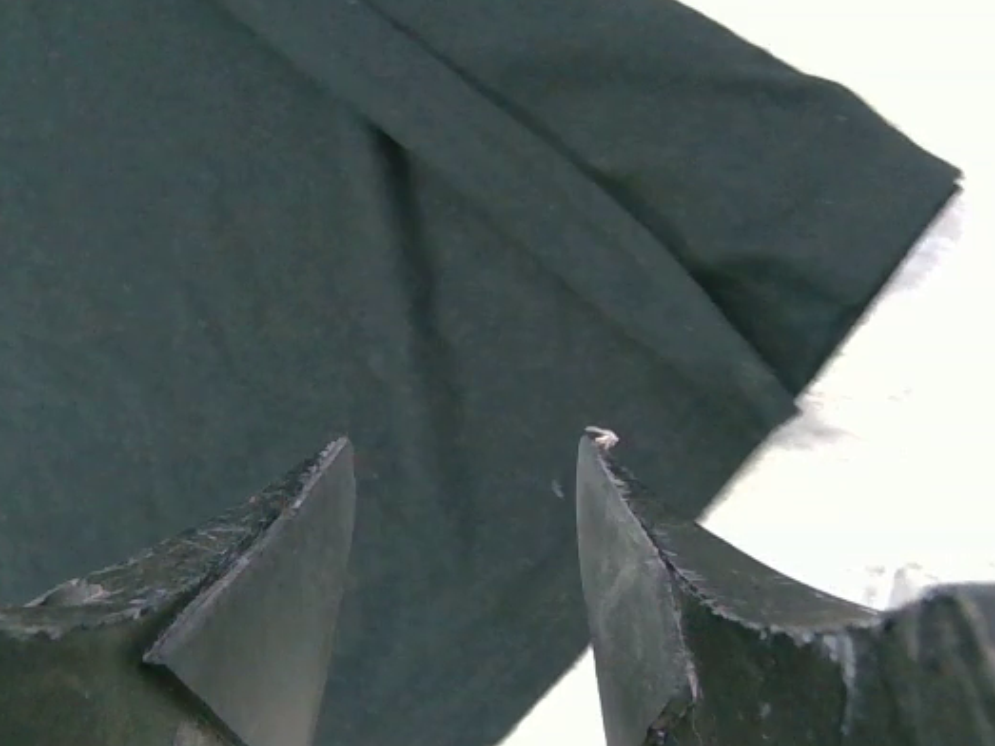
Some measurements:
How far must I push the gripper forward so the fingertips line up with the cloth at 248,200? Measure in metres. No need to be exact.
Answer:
about 0.14 m
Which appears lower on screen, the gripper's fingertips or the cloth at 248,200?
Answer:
the gripper's fingertips
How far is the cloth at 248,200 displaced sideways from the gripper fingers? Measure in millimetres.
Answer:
left by 84 mm
